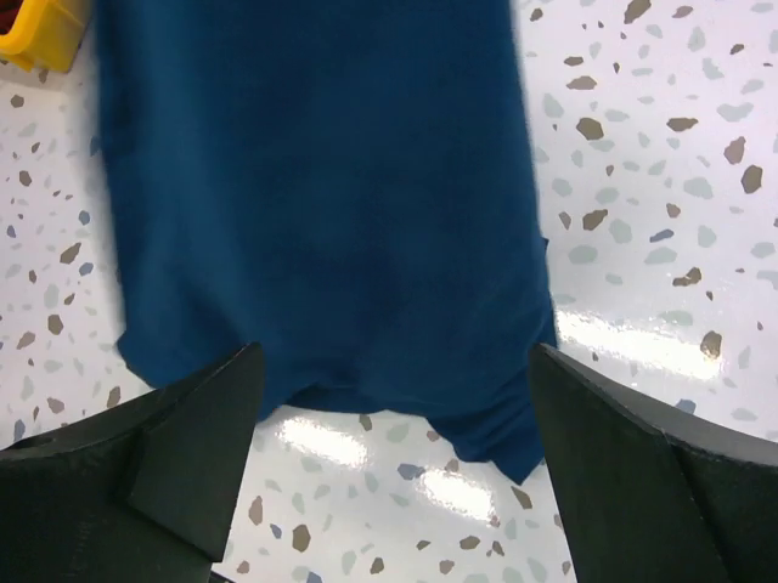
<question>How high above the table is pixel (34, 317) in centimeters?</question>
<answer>0.0cm</answer>
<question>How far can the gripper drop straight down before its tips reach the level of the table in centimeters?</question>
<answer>20.4cm</answer>
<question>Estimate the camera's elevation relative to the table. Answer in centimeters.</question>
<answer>35.0cm</answer>
